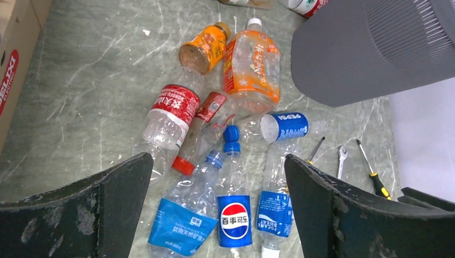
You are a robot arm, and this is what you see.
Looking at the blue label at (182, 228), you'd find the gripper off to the right in this shot.
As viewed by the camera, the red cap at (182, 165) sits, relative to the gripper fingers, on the left.
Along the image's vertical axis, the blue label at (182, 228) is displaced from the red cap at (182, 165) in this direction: down.
